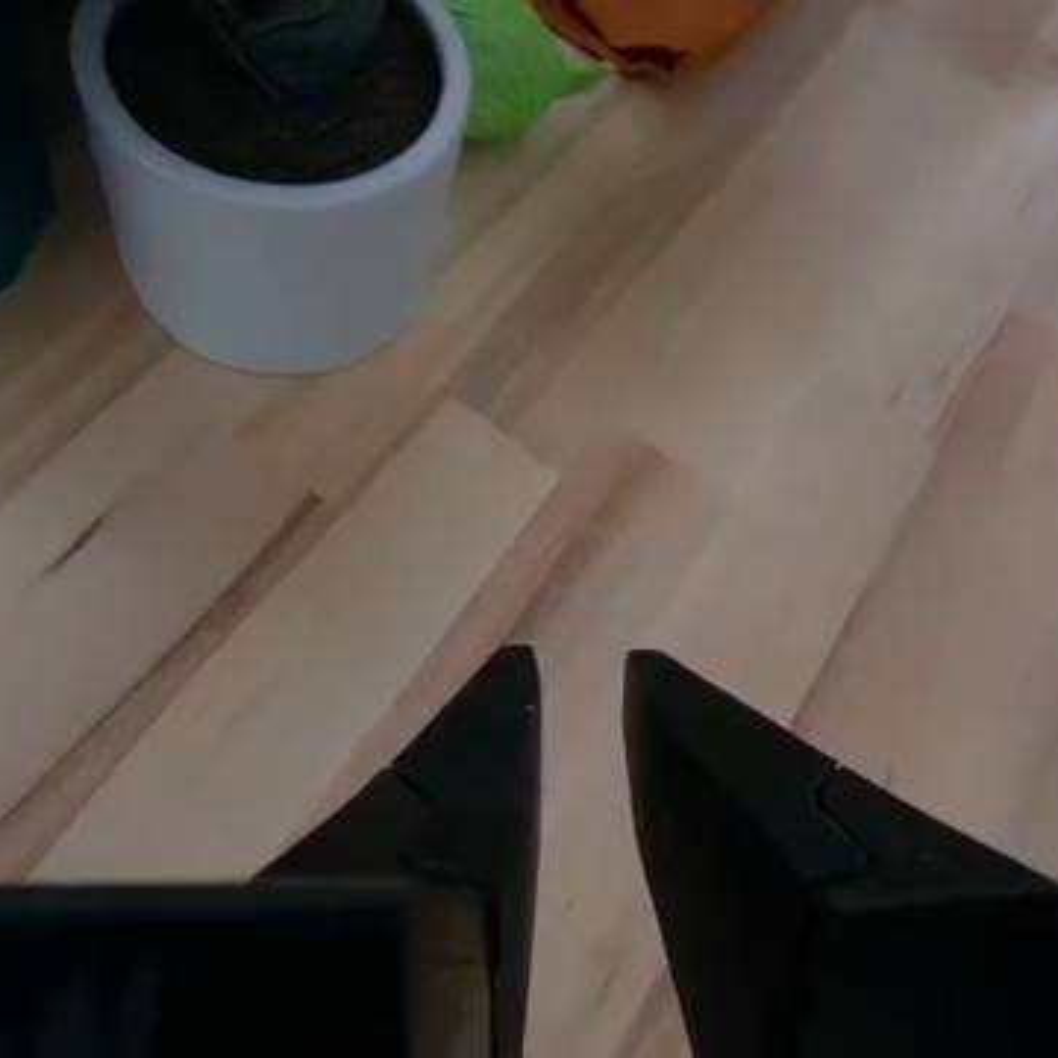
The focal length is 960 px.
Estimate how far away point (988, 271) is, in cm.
34.6
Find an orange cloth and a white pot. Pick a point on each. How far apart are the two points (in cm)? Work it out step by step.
Orange cloth: pixel (671, 42), depth ≈ 35.0 cm
White pot: pixel (277, 274), depth ≈ 23.4 cm
Offset across the image ≈ 16.8 cm
Depth offset = 35.0 - 23.4 = 11.6 cm
Distance = sqrt(offset across the image^2 + depth offset^2) = sqrt(16.8^2 + 11.6^2) = 20.4 cm
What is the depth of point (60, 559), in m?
0.247
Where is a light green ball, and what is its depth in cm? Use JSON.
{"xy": [527, 74], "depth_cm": 31.2}
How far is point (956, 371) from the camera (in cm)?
32.5
